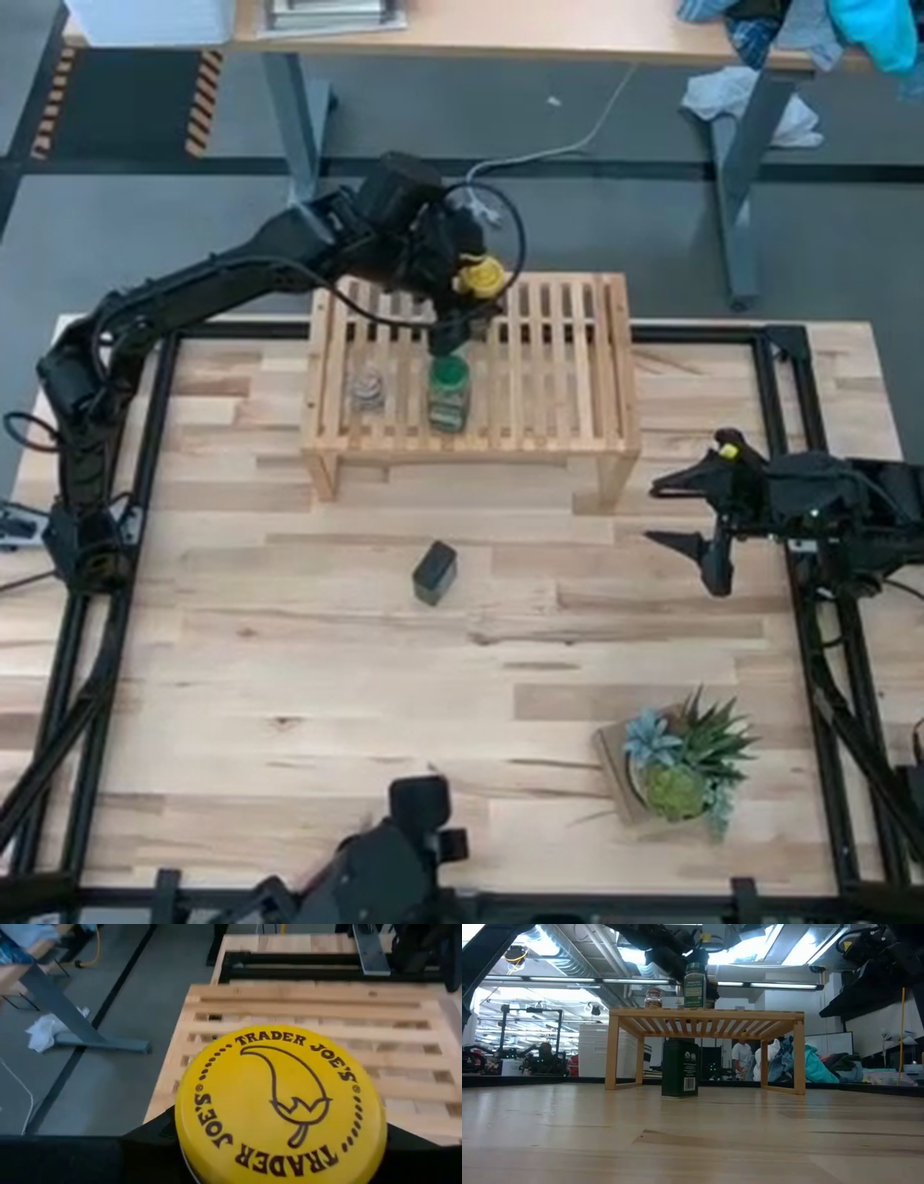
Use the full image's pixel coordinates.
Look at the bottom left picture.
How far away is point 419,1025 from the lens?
22.0 centimetres

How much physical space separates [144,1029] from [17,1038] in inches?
42.20

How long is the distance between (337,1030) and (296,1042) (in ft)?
0.55

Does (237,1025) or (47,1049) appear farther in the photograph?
(47,1049)

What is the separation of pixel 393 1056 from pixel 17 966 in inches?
39.12

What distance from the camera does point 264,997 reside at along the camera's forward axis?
257 millimetres

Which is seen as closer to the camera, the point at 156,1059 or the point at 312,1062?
the point at 312,1062

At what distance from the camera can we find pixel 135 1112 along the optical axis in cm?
137.5

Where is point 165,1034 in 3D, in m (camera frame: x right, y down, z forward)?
(-0.496, -0.162, 1.718)

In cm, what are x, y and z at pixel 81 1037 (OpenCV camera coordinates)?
(-106.2, -13.5, 162.7)

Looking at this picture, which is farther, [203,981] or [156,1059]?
[203,981]

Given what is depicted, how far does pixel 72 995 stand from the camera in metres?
2.16

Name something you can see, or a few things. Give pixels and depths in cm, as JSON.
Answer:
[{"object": "yellow-lidded jar", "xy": [277, 1104], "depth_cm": 6.3}, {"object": "shelf slats", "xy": [404, 1018], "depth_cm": 22.3}]

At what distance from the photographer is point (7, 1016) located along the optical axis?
205.8 cm

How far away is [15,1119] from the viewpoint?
142.9cm

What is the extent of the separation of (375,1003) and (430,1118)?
0.400 ft

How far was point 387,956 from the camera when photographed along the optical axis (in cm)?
50.4

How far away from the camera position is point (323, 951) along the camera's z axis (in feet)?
1.88
